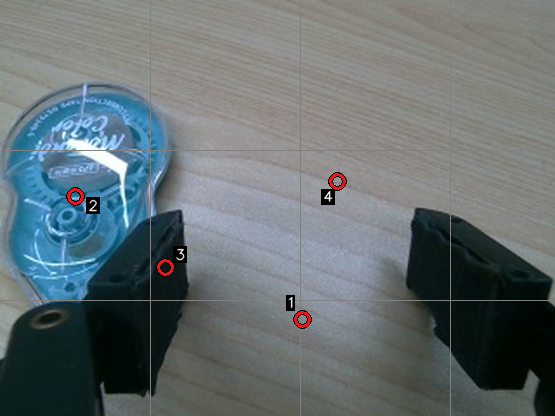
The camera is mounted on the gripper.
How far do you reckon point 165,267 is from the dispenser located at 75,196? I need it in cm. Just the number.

5.1

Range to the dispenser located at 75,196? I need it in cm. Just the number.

10.6

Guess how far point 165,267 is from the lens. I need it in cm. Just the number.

7.4

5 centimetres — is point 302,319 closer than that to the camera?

no

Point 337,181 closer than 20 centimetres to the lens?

yes

